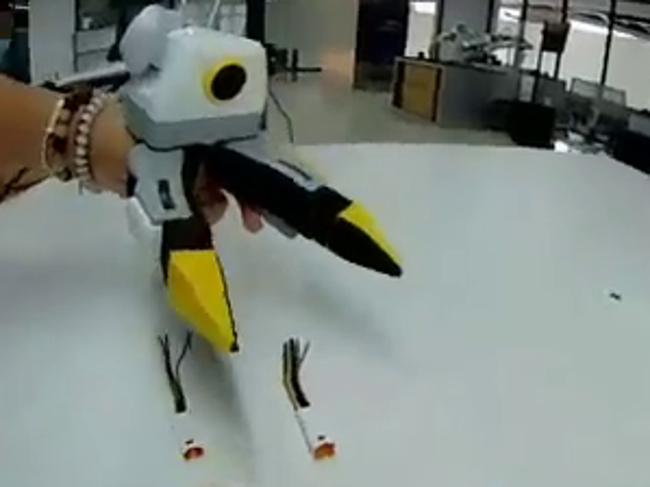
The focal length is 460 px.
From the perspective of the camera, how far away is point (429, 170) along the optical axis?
25.14 inches

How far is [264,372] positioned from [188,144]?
0.139 metres

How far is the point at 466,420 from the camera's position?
0.221 m

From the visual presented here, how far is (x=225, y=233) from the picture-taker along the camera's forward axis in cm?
41.7

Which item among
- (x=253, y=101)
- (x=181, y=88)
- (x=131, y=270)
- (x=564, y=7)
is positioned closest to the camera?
(x=181, y=88)

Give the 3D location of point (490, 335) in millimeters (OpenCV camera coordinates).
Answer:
(110, 60, 289)

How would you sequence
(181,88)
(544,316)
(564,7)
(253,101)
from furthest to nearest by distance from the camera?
1. (564,7)
2. (544,316)
3. (253,101)
4. (181,88)

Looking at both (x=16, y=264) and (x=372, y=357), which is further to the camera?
(x=16, y=264)

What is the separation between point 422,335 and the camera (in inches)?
11.33

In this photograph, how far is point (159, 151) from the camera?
24.9 cm

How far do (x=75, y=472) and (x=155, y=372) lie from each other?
0.081 metres

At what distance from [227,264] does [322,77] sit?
18.821 ft

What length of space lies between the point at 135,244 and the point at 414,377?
27.6 cm

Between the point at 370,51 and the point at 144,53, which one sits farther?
the point at 370,51

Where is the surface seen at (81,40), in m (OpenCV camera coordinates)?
(-3.105, -2.695, 4.906)

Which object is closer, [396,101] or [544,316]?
[544,316]

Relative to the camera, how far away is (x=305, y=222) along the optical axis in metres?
0.251

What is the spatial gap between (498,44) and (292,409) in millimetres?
5664

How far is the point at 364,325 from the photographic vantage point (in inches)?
11.71

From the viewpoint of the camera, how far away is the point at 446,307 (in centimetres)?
32.0

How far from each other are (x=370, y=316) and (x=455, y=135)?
4.403 metres

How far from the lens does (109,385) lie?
0.231 meters

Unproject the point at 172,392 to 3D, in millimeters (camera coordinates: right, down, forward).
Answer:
(-83, 79, 230)
